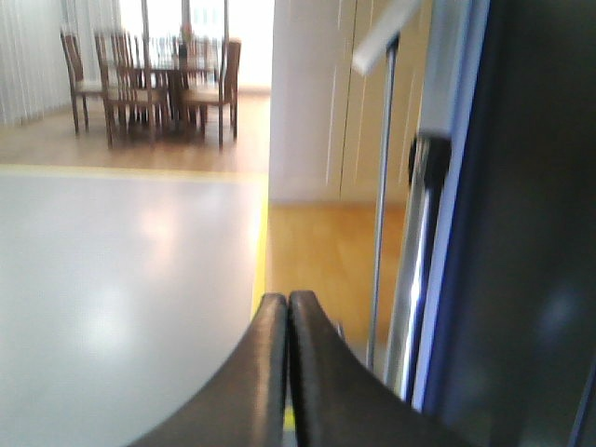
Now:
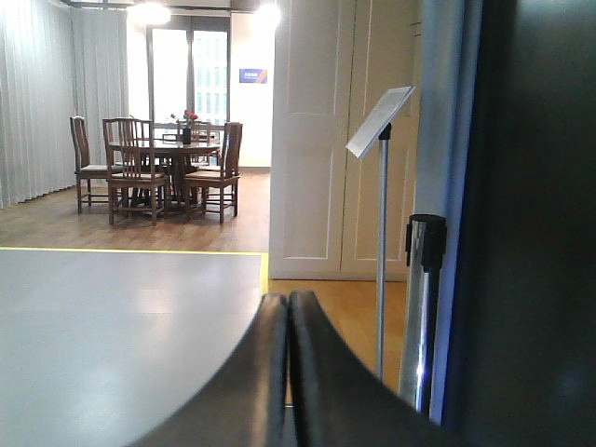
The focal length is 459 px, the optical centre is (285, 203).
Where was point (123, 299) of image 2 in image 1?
[124, 219]
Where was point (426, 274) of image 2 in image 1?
[427, 200]
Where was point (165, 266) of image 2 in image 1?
[165, 188]
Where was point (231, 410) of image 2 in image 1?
on the gripper
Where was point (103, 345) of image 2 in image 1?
[107, 264]
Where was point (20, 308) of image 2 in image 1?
[23, 227]
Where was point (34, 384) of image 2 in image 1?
[41, 299]
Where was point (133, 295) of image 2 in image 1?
[134, 216]
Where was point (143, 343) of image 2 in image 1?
[146, 261]
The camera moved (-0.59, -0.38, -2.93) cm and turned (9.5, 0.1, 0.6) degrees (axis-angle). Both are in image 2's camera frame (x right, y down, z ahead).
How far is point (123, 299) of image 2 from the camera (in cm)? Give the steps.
Match in image 1: (124, 219)
Lens distortion: small
Without the rotation = (124, 219) rotated by (-9.5, -0.1, -0.6) degrees = (120, 298)
Disparity in x = 120 - 123 = -3 px, too small to triangulate
Estimated depth ~ 266.4 cm
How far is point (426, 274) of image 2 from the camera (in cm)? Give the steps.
Match in image 1: (427, 200)
Lens distortion: small
Without the rotation = (427, 200) rotated by (-9.5, -0.1, -0.6) degrees = (428, 275)
Disparity in x = 428 - 426 = 2 px, too small to triangulate
Estimated depth ~ 96.5 cm
